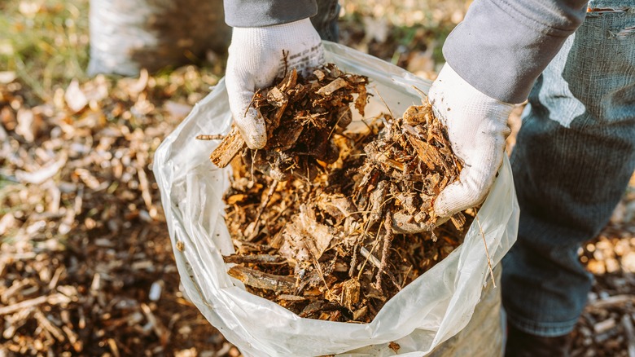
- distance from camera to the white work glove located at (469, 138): 87.5 cm
